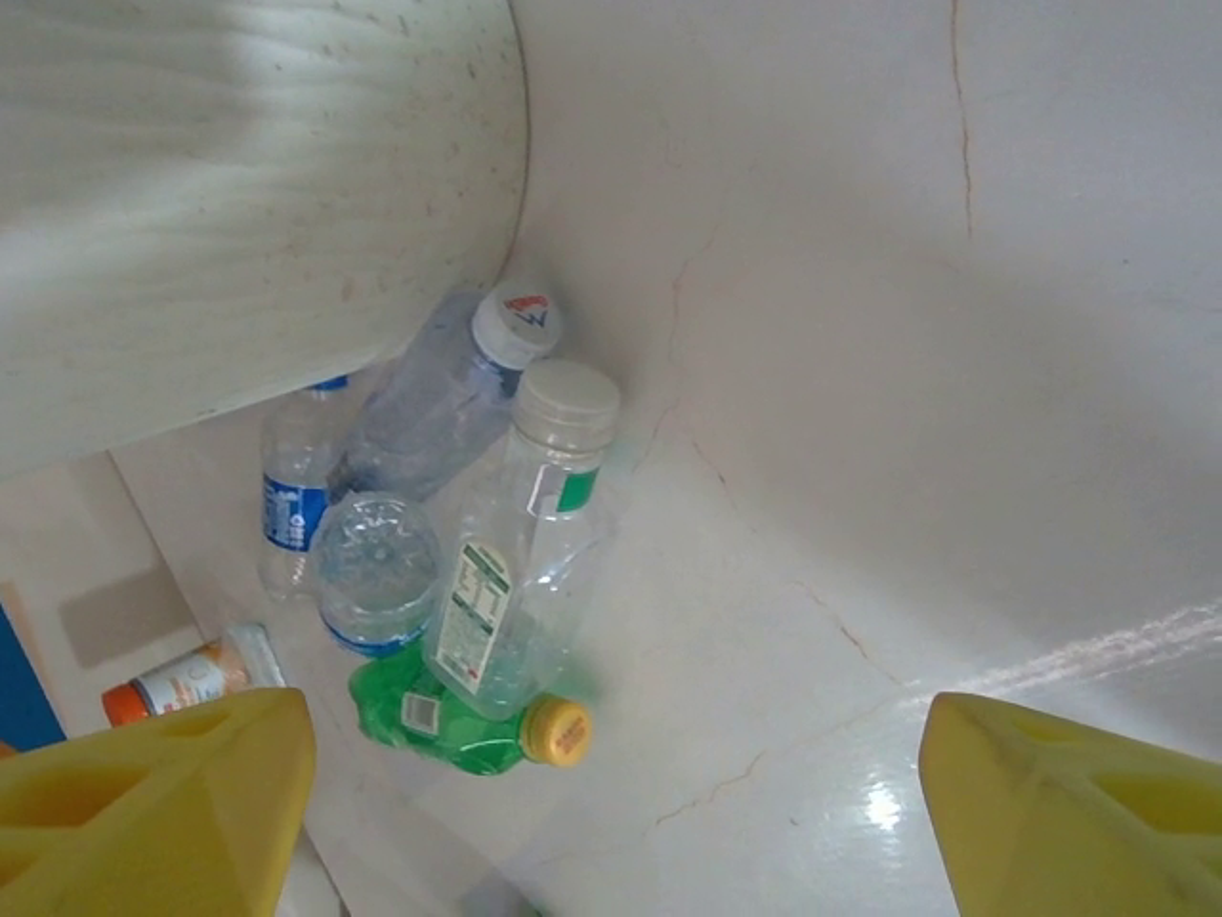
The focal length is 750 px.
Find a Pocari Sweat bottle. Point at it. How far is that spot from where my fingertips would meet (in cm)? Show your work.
Where the fingertips would meet: pixel (618, 727), depth ≈ 9.4 cm
Pocari Sweat bottle: pixel (440, 409), depth ≈ 31.7 cm
Forward = object depth - fingertip depth = 31.7 - 9.4 = 22.3 cm
Right of the fingertips ≈ -7.2 cm
Down from the fingertips ≈ -5.4 cm
Distance = √(forward² + right² + down²) = √(22.3² + (-7.2)² + (-5.4)²) = 24.0 cm
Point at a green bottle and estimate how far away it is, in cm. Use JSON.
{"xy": [409, 711], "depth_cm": 38.8}
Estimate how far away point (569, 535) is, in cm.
30.0
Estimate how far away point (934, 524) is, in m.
0.242
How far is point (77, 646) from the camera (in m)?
0.755
